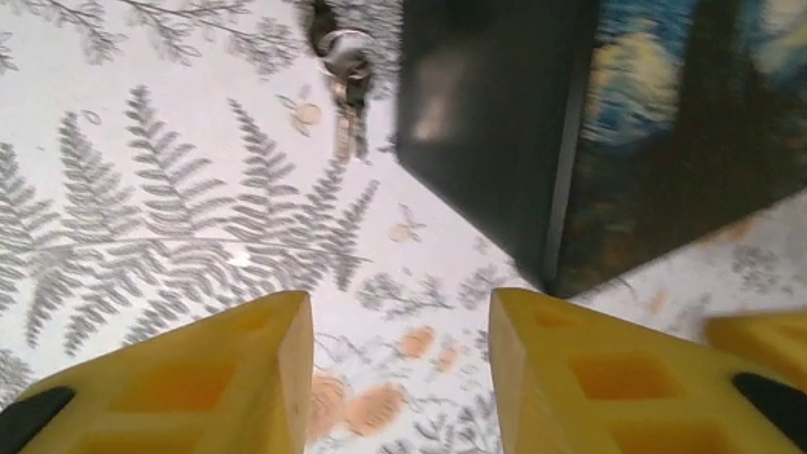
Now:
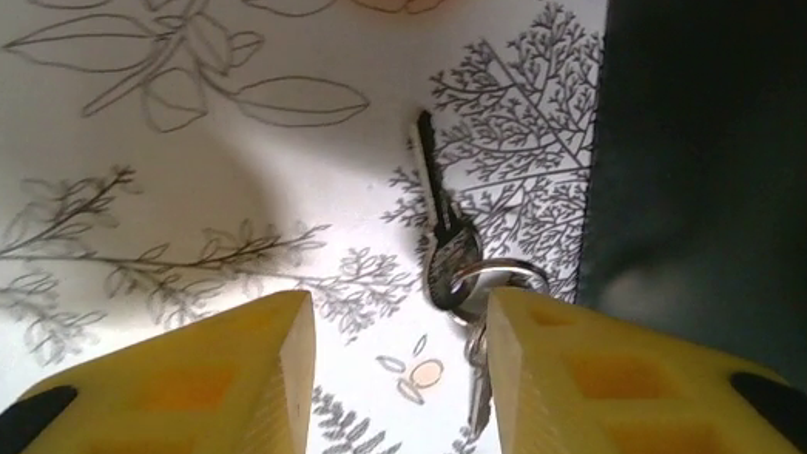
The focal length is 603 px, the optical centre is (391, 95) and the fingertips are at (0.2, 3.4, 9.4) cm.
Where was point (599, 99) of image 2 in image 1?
out of view
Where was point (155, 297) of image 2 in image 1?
[155, 30]
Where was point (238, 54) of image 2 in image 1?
out of view
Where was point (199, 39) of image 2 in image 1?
out of view
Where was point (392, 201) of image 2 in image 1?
out of view
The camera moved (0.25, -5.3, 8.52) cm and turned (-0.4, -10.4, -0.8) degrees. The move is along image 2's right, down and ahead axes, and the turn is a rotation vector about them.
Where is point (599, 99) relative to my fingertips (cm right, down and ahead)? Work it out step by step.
Same point in image 1: out of view, so can't triangulate
Depth ≈ 11.4 cm
Right of the camera = (x - centre x) · depth / focal length = (599 - 391) · 11.4 / 603 = 3.9 cm
Down from the camera = (y - centre y) · depth / focal length = (99 - 95) · 11.4 / 603 = 0.1 cm
Offset = (right, down, depth) - fingertips = (3.9, 0.1, 11.4) - (0.2, 3.4, 9.4) = (3.7, -3.3, 2.0) cm
Between the fingers? no
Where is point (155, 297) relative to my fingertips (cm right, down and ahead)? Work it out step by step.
Same point in image 1: (155, 30)
Lens distortion: small
Corrected for the turn = (155, 30) rotated by (0.4, 10.4, 0.8) degrees = (275, 27)
Parallax in y = 27 - 297 = -270 px
Pixels from centre = 27 - 95 = -68 px
Depth = (focal length · move down - pixels from centre · move ahead) / parallax = (603 · (-5.3) - (-68) · 8.52) / (-270) = (-3195.9 - (-579.36)) / (-270) = -2616.54 / (-270) = 9.7 cm
Right of the camera = (x - centre x) · depth / focal length = (155 - 391) · 9.7 / 603 = -3.8 cm
Down from the camera = (y - centre y) · depth / focal length = (297 - 95) · 9.7 / 603 = 3.2 cm
Offset = (right, down, depth) - fingertips = (-3.8, 3.2, 9.7) - (0.2, 3.4, 9.4) = (-4.0, -0.2, 0.3) cm
Between the fingers? maybe
